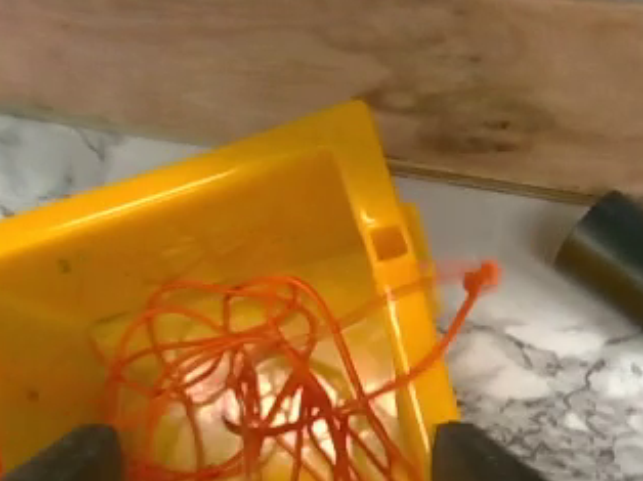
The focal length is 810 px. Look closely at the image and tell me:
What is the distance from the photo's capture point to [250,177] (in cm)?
18.8

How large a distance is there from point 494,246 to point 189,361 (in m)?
0.10

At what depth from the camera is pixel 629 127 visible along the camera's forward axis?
0.24 m

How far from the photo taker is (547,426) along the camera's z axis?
0.23 metres

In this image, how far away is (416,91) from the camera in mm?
254

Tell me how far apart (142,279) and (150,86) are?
3.06 inches

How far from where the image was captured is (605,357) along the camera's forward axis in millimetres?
232

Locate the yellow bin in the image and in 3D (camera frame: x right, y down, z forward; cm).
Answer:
[15, 303], at (-8.3, 1.7, 21.6)

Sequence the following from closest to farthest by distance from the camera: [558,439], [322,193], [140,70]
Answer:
[322,193], [558,439], [140,70]

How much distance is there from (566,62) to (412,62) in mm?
46

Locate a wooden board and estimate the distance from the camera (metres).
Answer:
(261, 7), 0.273 metres

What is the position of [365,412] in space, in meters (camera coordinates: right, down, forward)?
(0.013, 0.051, 0.233)

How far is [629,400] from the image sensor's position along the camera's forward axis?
0.23 meters

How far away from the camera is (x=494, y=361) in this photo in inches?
9.40

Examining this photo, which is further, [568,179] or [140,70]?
[140,70]

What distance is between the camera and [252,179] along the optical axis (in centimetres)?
18.9

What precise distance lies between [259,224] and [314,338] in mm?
51

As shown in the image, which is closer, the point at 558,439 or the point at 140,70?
the point at 558,439

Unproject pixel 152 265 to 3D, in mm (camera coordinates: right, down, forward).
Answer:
(-46, 7, 220)
